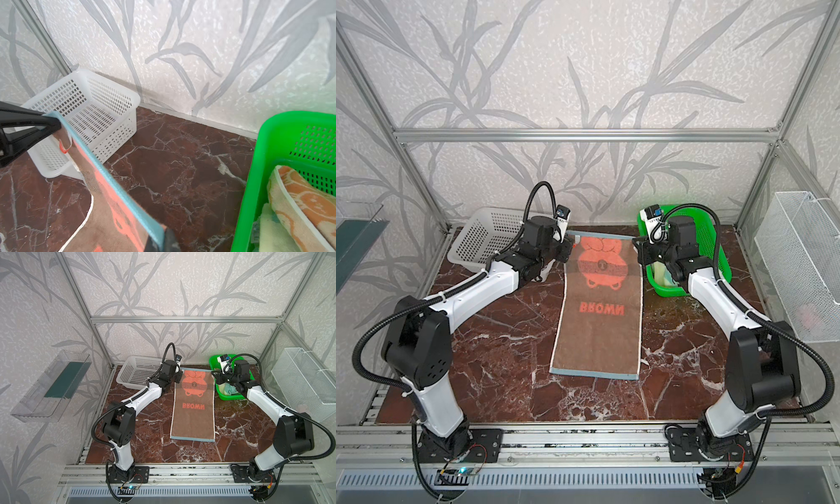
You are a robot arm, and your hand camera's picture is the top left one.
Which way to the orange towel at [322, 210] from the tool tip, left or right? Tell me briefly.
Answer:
Right, no doubt.
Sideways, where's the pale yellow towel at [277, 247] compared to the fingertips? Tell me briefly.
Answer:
16.2 centimeters to the right, more or less.
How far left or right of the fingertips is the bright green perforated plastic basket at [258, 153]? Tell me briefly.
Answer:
16.0 centimeters to the right, more or less.
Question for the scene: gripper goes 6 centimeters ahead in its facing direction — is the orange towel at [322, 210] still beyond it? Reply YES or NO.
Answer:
YES
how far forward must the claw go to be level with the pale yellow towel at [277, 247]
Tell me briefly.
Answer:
Close to 7.1 centimeters.
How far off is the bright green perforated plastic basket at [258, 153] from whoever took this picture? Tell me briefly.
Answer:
About 25.5 centimeters.
